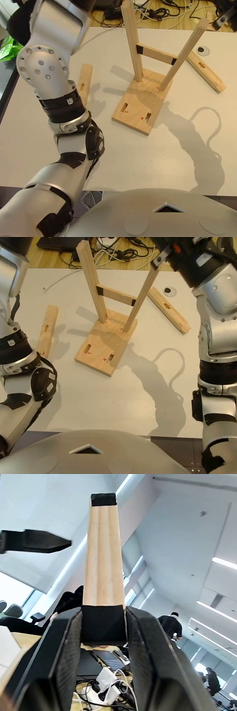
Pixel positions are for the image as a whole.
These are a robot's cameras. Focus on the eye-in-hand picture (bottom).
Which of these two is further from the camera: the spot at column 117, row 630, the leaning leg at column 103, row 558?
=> The leaning leg at column 103, row 558.
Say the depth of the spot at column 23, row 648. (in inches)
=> Around 23.5 in.
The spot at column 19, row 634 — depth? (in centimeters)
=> Around 67.6 cm.
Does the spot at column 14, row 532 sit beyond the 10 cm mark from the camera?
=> Yes.
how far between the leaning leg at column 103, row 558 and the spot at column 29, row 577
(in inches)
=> Around 74.3 in.
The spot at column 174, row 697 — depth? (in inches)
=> Around 2.0 in.
